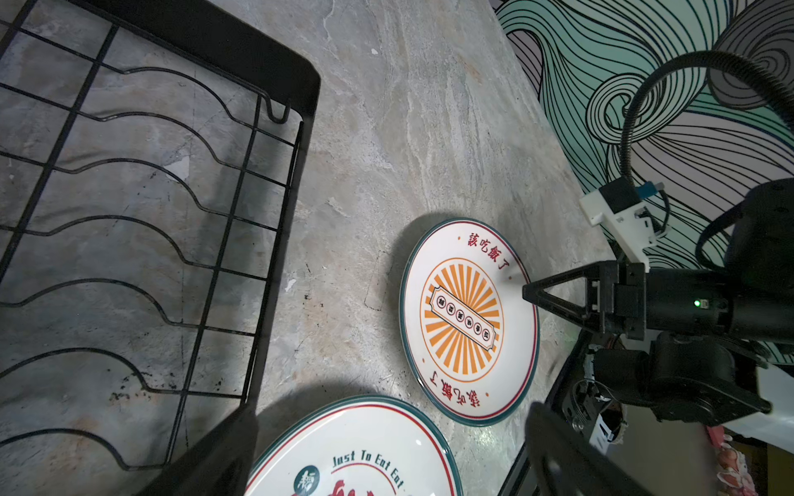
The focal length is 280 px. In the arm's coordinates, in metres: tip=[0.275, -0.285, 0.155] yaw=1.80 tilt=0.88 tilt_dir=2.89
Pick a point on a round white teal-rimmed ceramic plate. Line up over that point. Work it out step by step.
Round white teal-rimmed ceramic plate: pixel (368, 447)
Going straight down, the gripper lands at: (301, 370)
Offset right in the picture ≈ 0.055 m
Offset up in the picture ≈ -0.057 m
Picture right, in the arm's axes = (cos(yaw), sin(yaw)) = (cos(1.80), sin(1.80)) = (-0.227, 0.974)
Picture up, in the arm's axes = (-sin(yaw), cos(yaw)) = (-0.974, -0.227)
Move = offset right × picture right + offset up × picture up = 0.055 × (-0.227, 0.974) + (-0.057) × (-0.974, -0.227) = (0.043, 0.067) m
New position = tip + move = (0.275, -0.285) + (0.043, 0.067) = (0.318, -0.218) m
Distance to move = √(0.043² + 0.067²) = 0.080 m
Lined up before the move (within 0.02 m)? 0.080 ≥ 0.02, so no
